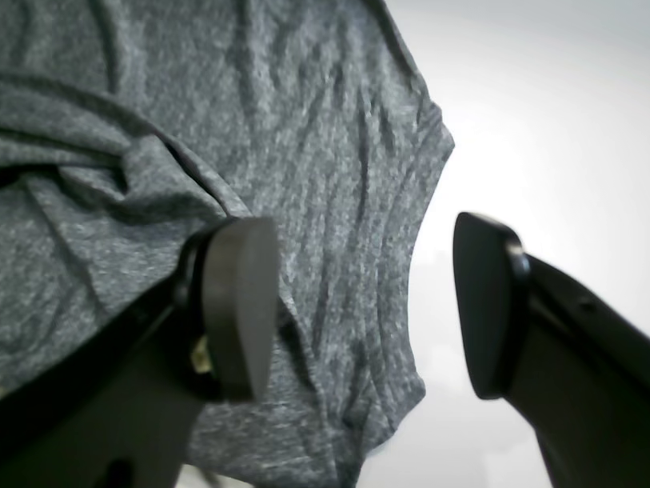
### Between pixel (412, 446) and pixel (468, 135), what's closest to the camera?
pixel (412, 446)

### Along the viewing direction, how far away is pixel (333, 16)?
about 11.5 inches

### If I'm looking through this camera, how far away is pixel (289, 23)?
about 11.3 inches

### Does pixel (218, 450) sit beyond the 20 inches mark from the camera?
no

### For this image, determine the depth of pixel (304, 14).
about 11.5 inches

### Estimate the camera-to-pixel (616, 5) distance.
about 12.9 inches

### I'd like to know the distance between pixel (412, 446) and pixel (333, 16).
about 10.4 inches

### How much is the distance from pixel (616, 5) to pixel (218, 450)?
about 16.2 inches

